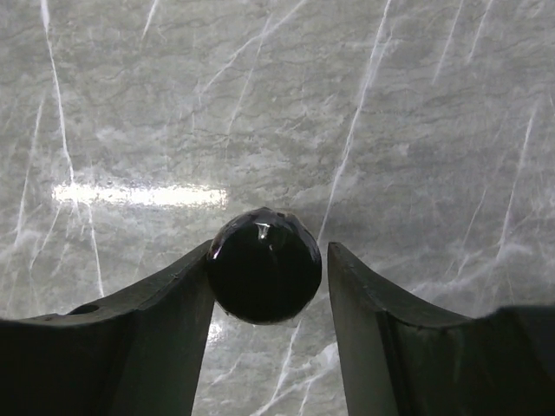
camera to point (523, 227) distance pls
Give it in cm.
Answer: 22.4
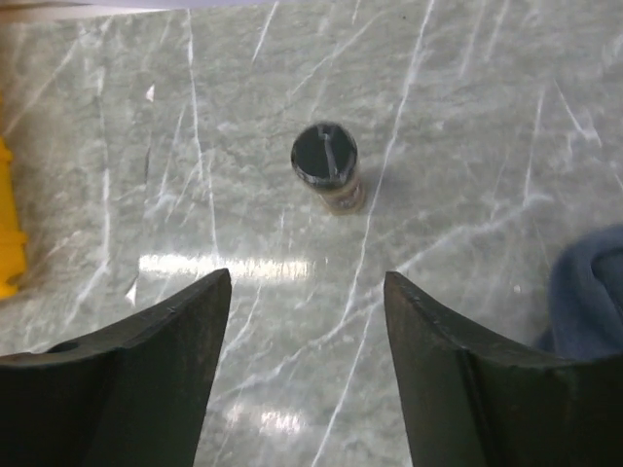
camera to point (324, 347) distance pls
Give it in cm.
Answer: 32.1
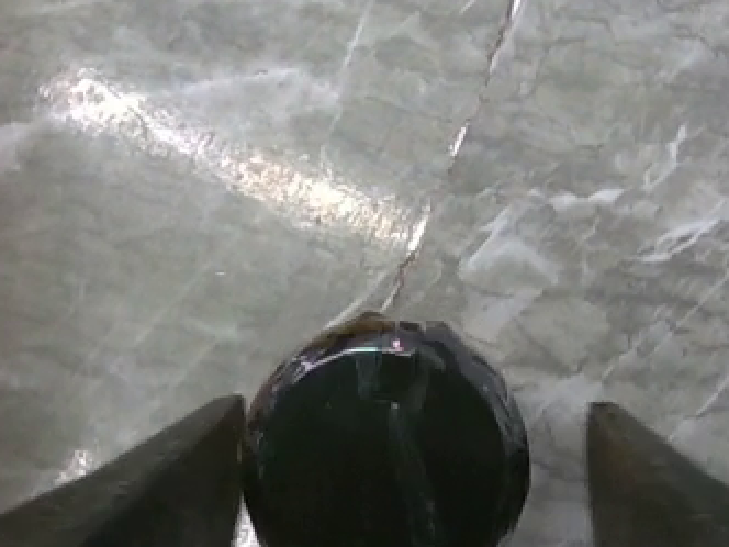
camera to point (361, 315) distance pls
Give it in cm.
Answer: 22.7
